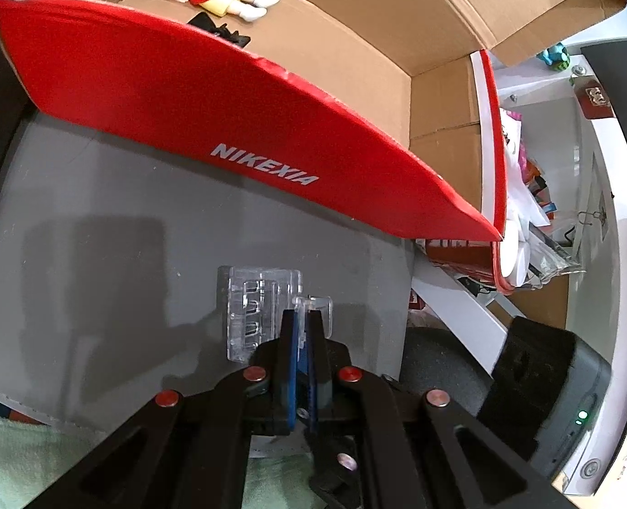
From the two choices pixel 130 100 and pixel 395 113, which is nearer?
pixel 130 100

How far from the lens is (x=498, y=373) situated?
123mm

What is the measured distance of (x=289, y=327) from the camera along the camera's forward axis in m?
0.105

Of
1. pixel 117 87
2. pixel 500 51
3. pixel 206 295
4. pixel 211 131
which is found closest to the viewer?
pixel 117 87

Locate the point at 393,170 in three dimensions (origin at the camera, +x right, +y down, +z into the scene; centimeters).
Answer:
(3.6, -3.7, 11.7)

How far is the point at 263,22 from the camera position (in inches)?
6.66

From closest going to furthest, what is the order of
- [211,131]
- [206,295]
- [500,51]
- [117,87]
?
[117,87] < [211,131] < [206,295] < [500,51]

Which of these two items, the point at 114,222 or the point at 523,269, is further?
the point at 523,269

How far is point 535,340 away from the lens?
10.2 cm

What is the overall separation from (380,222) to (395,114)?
0.435ft

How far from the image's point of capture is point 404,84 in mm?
271

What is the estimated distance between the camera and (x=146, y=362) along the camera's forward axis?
0.126 meters

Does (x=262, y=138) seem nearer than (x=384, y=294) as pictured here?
Yes

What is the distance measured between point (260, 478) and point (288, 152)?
21.3 centimetres

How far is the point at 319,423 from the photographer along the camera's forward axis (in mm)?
63

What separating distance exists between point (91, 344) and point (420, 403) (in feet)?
0.501

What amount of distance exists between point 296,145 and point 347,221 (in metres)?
0.114

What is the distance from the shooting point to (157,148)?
0.135 m

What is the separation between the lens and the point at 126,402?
0.115 meters

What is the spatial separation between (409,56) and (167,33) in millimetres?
293

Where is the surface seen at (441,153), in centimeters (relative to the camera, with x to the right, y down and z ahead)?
(12.3, -9.5, 23.4)

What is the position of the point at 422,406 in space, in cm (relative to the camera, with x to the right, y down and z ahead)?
(3.1, 4.2, 6.5)

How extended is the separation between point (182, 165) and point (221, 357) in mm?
116
